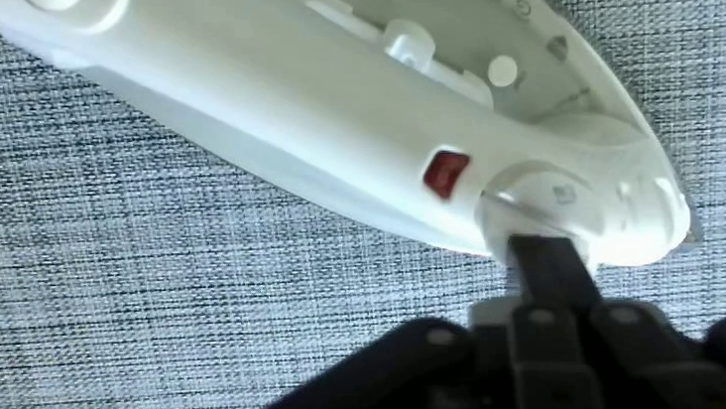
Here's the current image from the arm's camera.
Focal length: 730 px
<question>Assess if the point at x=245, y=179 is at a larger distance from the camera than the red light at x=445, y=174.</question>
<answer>Yep</answer>
